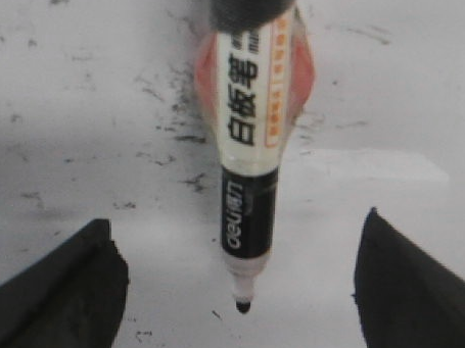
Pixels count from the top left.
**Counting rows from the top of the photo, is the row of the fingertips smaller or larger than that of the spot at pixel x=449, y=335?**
smaller

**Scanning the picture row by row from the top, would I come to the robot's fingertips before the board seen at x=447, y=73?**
no

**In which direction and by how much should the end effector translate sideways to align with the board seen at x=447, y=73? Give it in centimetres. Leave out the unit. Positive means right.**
5.3

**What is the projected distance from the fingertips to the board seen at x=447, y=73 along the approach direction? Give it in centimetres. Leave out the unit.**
3.1

